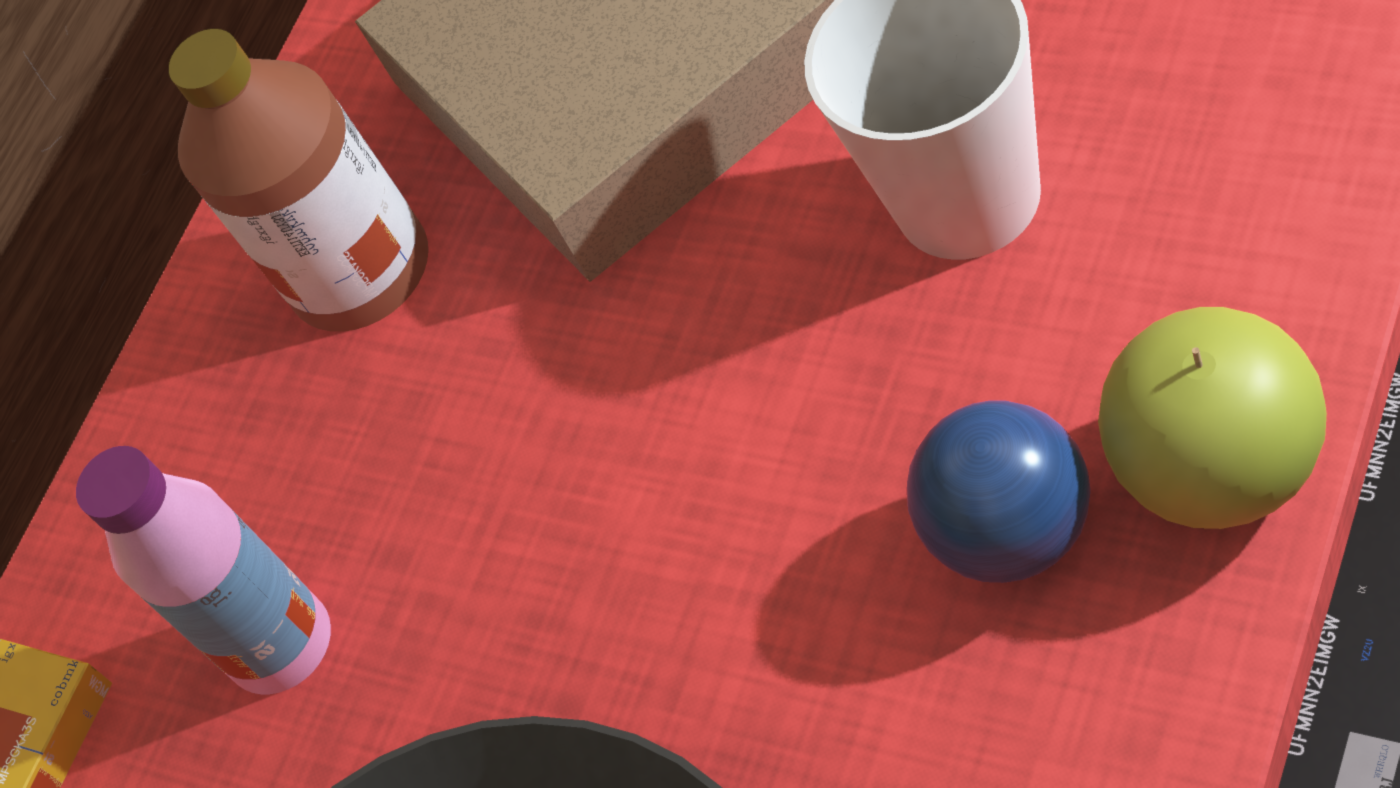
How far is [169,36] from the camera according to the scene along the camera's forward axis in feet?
4.770

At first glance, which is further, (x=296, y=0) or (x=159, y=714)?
(x=296, y=0)

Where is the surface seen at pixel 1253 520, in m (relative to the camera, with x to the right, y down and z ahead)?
(0.200, 0.046, 0.872)

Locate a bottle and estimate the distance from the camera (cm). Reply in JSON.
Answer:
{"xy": [205, 571], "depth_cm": 90.9}

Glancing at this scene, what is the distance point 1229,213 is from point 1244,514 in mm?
159

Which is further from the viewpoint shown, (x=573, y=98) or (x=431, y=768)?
(x=573, y=98)

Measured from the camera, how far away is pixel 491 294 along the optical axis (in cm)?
106.0

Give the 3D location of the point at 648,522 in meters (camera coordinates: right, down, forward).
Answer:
(-0.021, 0.052, 0.976)

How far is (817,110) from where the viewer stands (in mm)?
1059

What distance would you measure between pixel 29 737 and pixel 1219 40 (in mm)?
572

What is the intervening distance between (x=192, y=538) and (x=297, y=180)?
0.168 metres

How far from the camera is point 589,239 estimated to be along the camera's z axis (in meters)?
1.029

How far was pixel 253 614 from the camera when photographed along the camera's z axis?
0.942m

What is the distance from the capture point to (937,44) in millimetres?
981

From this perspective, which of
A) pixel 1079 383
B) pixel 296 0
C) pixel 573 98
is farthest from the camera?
pixel 296 0

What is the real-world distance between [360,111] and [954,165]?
338 mm

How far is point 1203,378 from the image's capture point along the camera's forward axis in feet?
2.785

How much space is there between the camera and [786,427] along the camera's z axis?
980 mm
